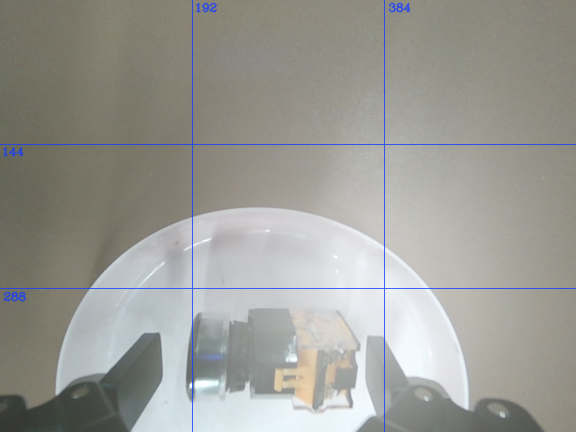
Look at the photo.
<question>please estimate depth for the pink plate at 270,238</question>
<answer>15.8 centimetres</answer>
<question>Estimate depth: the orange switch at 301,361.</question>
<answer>13.4 centimetres</answer>
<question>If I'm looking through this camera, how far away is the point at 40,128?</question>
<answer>15.7 centimetres</answer>
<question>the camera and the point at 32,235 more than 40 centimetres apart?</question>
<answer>No</answer>
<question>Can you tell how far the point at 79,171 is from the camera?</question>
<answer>15.9 centimetres</answer>
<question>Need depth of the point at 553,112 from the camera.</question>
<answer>15.4 centimetres</answer>
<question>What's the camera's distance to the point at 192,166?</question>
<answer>15.9 centimetres</answer>
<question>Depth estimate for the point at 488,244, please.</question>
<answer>16.3 centimetres</answer>
